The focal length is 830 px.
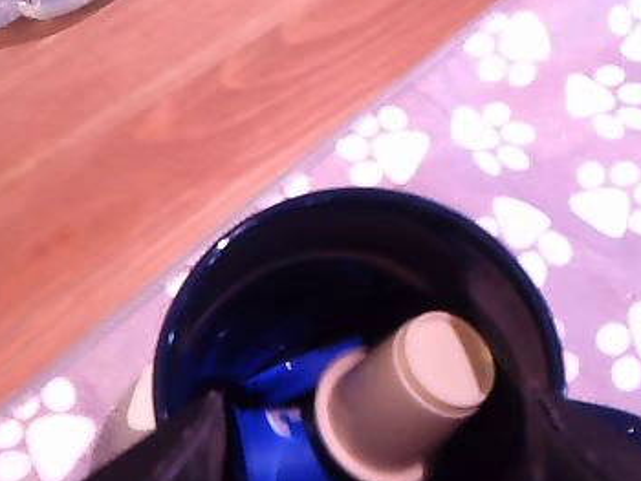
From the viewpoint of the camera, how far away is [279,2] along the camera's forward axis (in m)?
0.328

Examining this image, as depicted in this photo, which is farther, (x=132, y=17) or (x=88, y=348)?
(x=132, y=17)

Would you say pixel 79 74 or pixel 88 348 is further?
pixel 79 74

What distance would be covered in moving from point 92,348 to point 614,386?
6.41 inches

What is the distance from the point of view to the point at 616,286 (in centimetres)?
27.4

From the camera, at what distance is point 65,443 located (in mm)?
249

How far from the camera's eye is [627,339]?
0.266 m

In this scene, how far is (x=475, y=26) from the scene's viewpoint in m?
0.322

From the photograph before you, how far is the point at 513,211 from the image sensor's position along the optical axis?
0.286m

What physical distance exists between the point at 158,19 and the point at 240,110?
5.4 cm

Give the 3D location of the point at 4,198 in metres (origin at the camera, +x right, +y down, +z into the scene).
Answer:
(-0.108, -0.014, 0.286)

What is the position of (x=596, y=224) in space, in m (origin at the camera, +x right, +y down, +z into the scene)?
(0.094, -0.006, 0.284)

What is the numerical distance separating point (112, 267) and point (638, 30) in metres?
0.218

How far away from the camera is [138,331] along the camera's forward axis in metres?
0.264

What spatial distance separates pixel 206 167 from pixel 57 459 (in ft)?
0.354

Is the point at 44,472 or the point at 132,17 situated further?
the point at 132,17

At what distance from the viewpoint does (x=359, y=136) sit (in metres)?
0.298

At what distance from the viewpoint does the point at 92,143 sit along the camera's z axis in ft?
0.974

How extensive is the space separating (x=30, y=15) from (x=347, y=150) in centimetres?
12.7

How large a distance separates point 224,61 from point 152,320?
107 mm

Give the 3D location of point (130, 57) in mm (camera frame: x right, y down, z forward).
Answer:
(-71, -69, 314)
